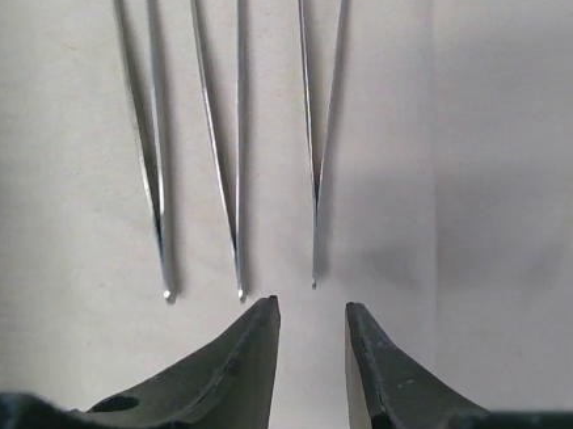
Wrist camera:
From the lens, the thin steel tweezers located at 151,109 is about 179 mm away.
To center on the thin steel tweezers located at 151,109, the arm must translate left.
